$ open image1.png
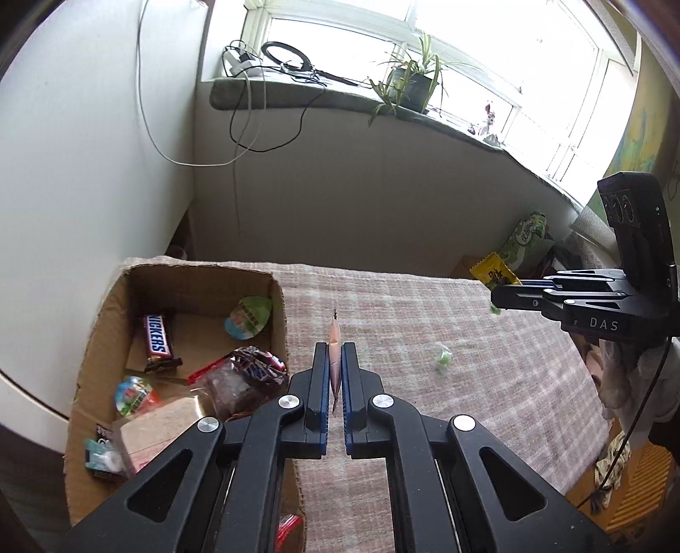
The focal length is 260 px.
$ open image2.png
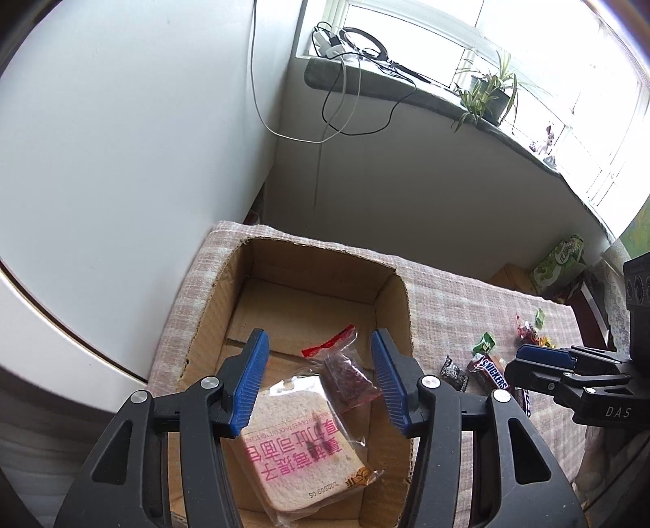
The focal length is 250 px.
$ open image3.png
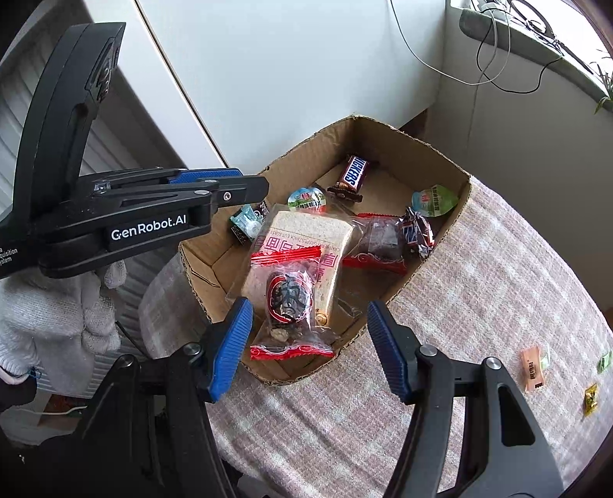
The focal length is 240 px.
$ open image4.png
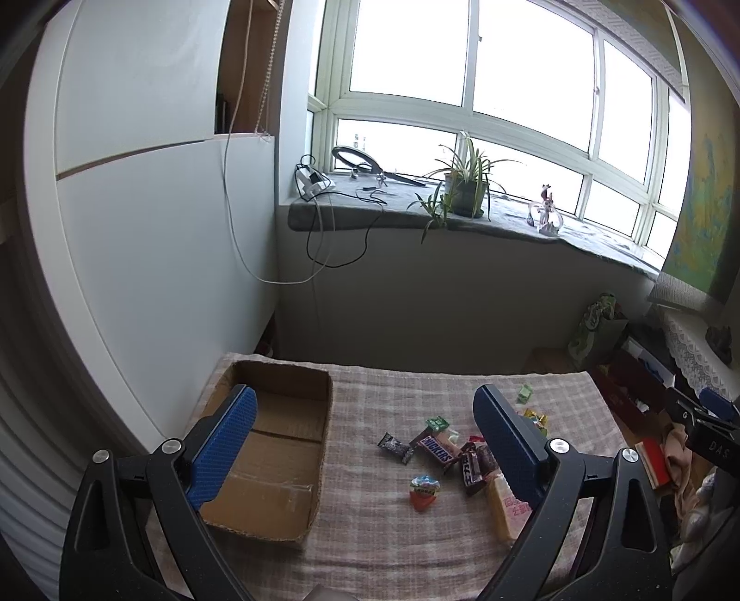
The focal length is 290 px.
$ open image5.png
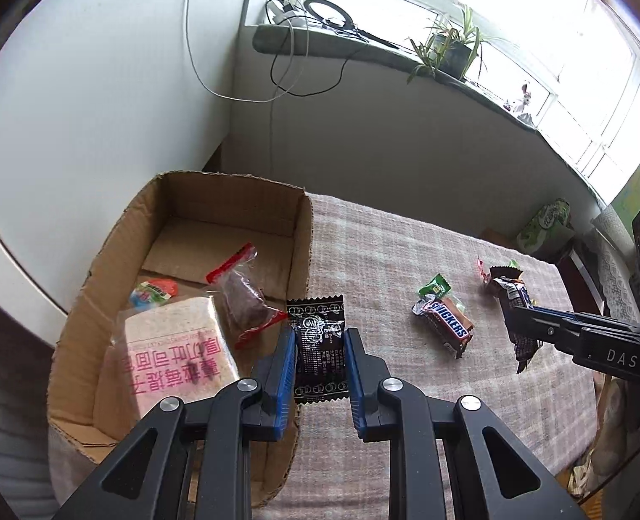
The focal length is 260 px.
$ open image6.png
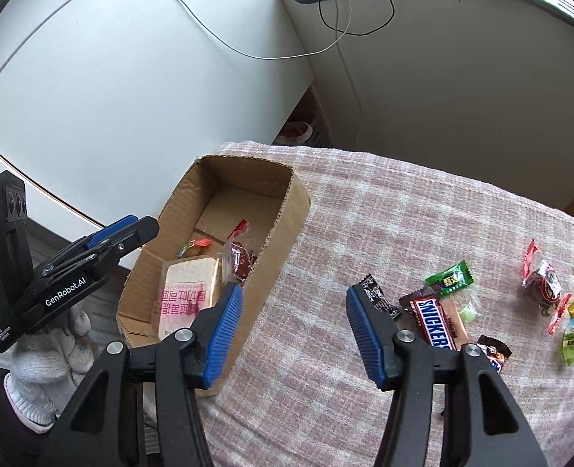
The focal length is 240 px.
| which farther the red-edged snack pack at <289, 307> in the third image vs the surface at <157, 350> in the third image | The surface at <157, 350> in the third image |
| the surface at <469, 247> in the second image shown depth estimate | 31.0 inches |
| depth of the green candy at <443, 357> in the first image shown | 11.2 inches |
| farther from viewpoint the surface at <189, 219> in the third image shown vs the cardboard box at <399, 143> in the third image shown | The cardboard box at <399, 143> in the third image shown |
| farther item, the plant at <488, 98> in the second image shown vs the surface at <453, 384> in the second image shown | The plant at <488, 98> in the second image shown |
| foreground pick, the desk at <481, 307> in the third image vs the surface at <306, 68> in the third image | The desk at <481, 307> in the third image |
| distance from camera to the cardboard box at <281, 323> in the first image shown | 8.6 inches |
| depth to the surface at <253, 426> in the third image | 7.0 inches |
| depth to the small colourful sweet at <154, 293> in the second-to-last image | 7.4 inches |
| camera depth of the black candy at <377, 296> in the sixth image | 8.0 inches |
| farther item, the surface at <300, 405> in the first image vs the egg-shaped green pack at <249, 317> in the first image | The egg-shaped green pack at <249, 317> in the first image |
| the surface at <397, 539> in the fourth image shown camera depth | 10.2 inches |
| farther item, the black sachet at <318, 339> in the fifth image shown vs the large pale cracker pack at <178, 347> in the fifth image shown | The large pale cracker pack |
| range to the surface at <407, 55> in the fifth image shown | 18.1 inches |
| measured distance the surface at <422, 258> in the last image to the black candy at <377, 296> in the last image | 2.3 inches |
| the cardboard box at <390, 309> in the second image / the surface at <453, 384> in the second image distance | 4.8 inches |
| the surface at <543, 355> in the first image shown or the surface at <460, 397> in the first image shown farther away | The surface at <543, 355> in the first image shown |
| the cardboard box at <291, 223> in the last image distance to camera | 9.5 inches |
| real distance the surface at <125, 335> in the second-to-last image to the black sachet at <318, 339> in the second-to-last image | 5.8 inches |
